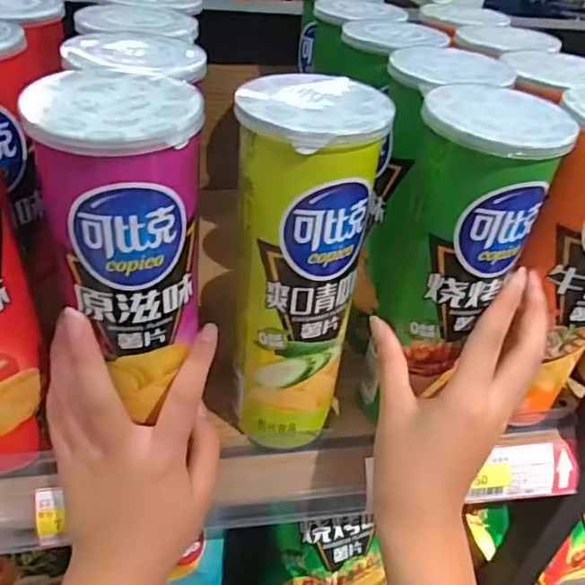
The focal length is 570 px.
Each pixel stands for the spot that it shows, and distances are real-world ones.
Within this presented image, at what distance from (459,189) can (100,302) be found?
0.17 meters

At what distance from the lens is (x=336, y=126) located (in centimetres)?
23.3

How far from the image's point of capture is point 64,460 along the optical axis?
0.31 m

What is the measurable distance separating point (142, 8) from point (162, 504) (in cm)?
30.8

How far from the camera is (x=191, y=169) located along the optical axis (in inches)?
9.93

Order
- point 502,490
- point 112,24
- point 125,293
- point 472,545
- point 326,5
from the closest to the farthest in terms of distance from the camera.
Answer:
point 125,293, point 112,24, point 502,490, point 326,5, point 472,545

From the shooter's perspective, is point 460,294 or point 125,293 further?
point 460,294

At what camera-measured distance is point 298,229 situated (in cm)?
25.7

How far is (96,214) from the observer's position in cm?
23.0

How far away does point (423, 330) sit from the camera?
0.32 metres

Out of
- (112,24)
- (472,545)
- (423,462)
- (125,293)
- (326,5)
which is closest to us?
(125,293)

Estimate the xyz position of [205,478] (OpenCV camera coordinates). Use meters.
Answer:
(-0.050, 0.105, 0.321)

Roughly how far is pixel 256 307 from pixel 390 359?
0.08 meters

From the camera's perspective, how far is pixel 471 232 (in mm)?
272

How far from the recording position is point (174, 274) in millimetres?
265

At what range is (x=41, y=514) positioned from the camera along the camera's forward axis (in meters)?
0.33

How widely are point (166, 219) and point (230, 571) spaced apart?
16.11 inches

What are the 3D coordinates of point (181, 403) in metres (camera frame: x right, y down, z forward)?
(-0.058, 0.058, 0.299)

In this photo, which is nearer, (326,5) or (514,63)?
(514,63)

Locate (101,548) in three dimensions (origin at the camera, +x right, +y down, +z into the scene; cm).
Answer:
(-10.1, 13.5, 29.9)

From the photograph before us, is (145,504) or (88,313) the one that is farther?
(145,504)

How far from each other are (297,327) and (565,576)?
17.73 inches

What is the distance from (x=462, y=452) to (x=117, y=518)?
18.2cm
